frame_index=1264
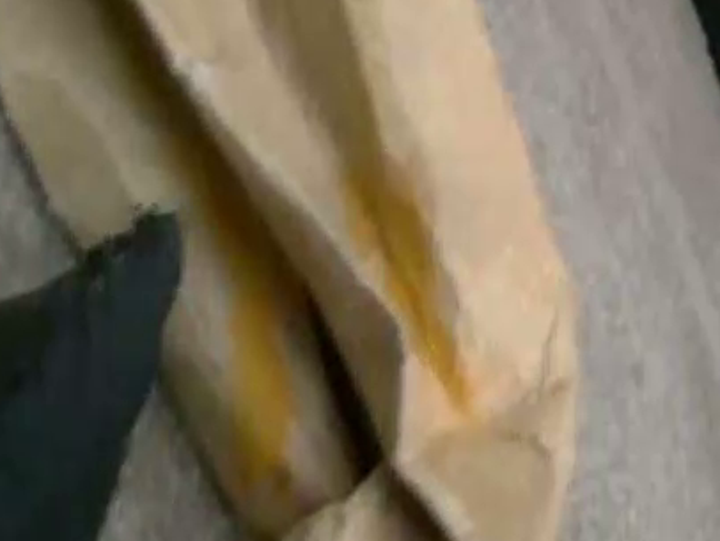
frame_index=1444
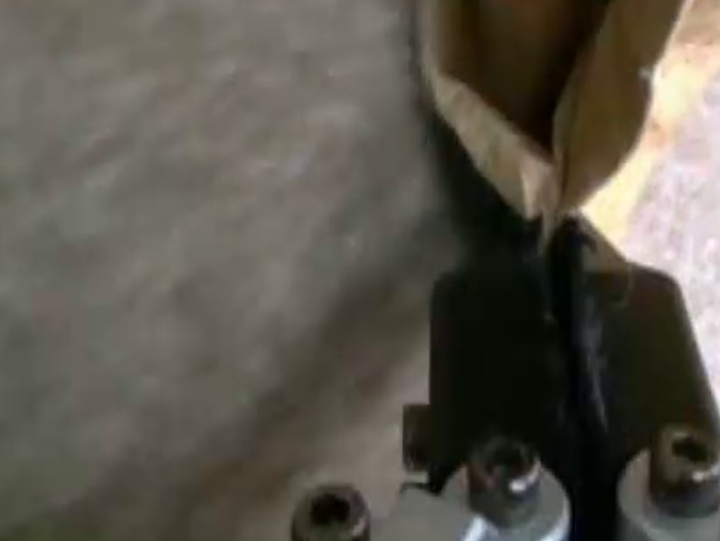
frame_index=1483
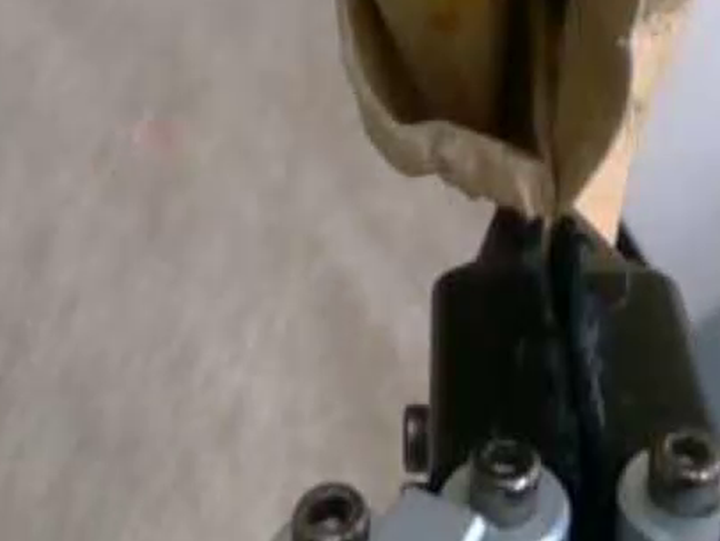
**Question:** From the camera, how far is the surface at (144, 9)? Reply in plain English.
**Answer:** In this image, the depth of the surface at (144, 9) is roughly 51.0 cm.

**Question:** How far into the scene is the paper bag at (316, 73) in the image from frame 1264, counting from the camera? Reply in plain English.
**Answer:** Relative to the camera, the paper bag at (316, 73) in the image from frame 1264 sits at a depth of 17.9 cm.

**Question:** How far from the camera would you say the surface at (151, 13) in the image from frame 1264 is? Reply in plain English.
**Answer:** From the lens, the surface at (151, 13) in the image from frame 1264 is about 16.3 cm away.

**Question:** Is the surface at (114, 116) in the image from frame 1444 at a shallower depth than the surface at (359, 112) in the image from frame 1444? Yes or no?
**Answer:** Yes

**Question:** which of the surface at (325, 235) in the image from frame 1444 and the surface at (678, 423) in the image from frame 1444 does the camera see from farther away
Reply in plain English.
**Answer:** Between the surface at (325, 235) in the image from frame 1444 and the surface at (678, 423) in the image from frame 1444, the greater distance from the camera belongs to the surface at (325, 235) in the image from frame 1444.

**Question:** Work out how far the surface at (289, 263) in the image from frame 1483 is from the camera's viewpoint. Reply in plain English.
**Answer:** The surface at (289, 263) in the image from frame 1483 lies at roughly 51.4 cm from the camera.

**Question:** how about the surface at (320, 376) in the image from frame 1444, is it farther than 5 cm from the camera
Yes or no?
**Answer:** Yes

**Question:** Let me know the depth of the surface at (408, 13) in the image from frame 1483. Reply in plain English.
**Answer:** The camera sees the surface at (408, 13) in the image from frame 1483 at a depth of 12.3 cm.

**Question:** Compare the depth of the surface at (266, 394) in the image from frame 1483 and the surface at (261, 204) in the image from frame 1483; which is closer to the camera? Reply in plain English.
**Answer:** Of the surface at (261, 204) in the image from frame 1483 and the surface at (266, 394) in the image from frame 1483, the one nearer the lens is the surface at (266, 394) in the image from frame 1483.

